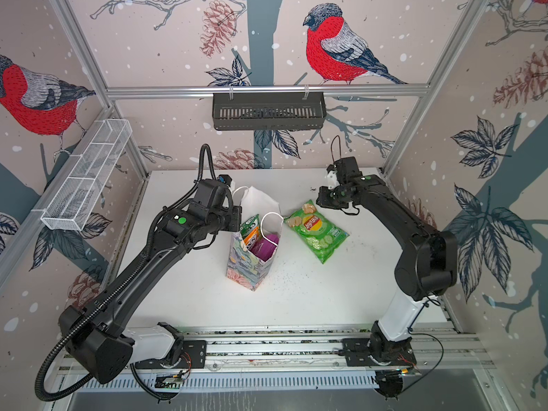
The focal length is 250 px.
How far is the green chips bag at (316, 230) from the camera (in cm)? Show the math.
True span ≈ 21.5 cm
Edge pixels: (294, 210), (337, 250)
Span in the image = sqrt((337 - 294)^2 + (250 - 210)^2) = 59 px
Distance = focal length * true span / span in the image = 250 * 21.5 / 59 = 91.1 cm
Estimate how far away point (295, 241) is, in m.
0.988
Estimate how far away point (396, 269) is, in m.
0.535
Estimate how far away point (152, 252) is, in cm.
46.3
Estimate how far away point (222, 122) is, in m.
0.912
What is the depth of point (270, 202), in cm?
80.0
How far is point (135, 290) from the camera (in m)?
0.428
